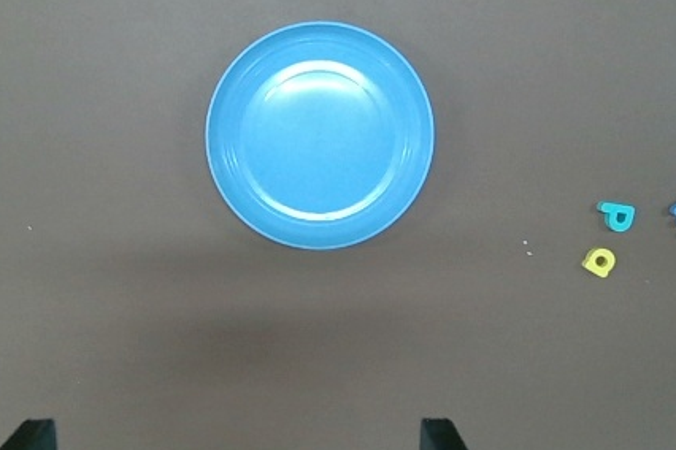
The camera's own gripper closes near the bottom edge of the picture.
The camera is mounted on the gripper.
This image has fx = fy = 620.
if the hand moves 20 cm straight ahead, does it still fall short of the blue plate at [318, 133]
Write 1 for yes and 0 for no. 1
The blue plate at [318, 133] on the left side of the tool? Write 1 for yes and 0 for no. 0
